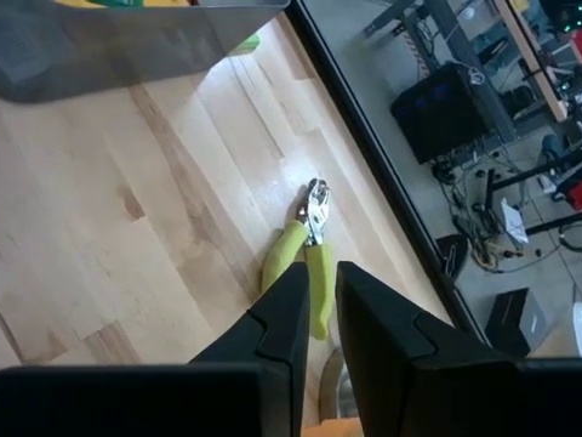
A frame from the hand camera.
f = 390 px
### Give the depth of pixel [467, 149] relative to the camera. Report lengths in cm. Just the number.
261.0

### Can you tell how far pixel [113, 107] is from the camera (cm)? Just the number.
24.4

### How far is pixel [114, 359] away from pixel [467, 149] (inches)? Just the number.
109.3

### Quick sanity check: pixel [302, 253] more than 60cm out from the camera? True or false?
false

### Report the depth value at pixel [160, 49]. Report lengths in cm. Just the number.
23.3

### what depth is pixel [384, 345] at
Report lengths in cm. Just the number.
7.4

